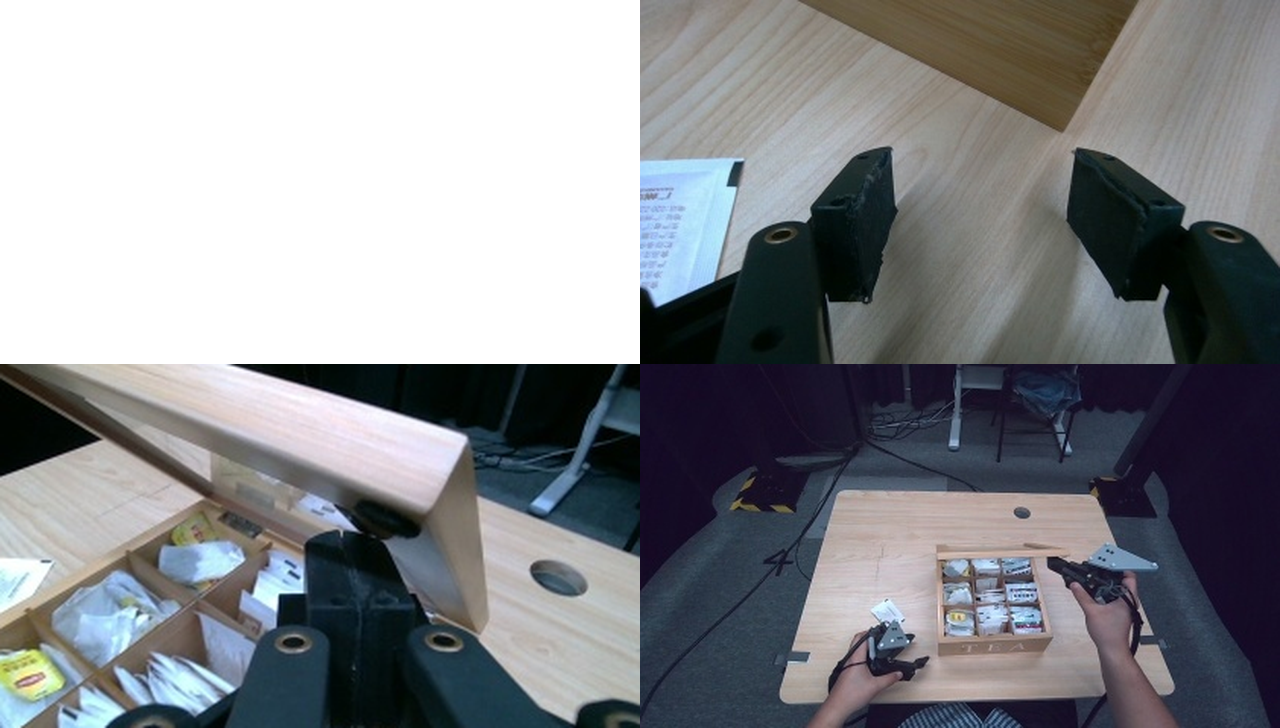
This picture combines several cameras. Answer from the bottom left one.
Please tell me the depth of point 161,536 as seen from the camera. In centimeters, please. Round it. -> 32
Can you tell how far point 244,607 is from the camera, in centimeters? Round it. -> 28
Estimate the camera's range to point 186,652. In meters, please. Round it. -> 0.27
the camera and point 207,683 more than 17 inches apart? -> Nope.
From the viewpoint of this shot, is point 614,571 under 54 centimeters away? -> Yep.
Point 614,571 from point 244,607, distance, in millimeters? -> 358
